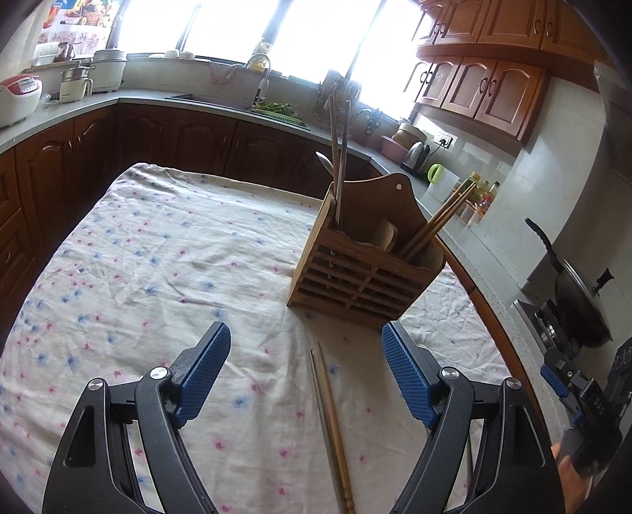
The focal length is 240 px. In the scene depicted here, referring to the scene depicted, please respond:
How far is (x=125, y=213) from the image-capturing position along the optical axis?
28.8cm

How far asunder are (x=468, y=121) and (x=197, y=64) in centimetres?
170.3

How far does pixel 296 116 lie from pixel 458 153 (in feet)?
3.412

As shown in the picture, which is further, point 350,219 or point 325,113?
point 325,113

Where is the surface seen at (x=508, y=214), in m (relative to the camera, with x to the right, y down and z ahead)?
(0.758, -0.166, 0.728)

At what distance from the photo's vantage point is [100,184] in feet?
2.939

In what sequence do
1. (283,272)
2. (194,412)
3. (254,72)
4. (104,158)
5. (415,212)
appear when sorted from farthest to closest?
1. (254,72)
2. (104,158)
3. (283,272)
4. (415,212)
5. (194,412)

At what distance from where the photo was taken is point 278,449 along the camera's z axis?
15.7 cm

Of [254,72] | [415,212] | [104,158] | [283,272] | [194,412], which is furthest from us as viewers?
[254,72]

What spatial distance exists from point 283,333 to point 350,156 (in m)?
1.137

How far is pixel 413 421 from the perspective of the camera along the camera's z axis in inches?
8.67

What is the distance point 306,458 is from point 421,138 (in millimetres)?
1732

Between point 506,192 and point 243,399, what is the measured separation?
1082 millimetres

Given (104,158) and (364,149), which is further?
(364,149)

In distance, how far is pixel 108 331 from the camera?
0.532 ft

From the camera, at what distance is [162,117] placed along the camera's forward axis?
2.916ft

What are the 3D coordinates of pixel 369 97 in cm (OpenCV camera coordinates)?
(43.8, -125.2, 161.0)

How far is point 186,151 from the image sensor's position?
104.2 centimetres

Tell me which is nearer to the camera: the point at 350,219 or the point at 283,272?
the point at 350,219

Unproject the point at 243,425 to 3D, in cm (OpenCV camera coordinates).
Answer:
(-5.9, 14.1, 16.3)

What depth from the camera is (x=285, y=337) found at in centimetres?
25.3

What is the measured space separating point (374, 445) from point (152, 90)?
1973 millimetres

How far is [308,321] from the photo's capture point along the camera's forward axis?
285 mm
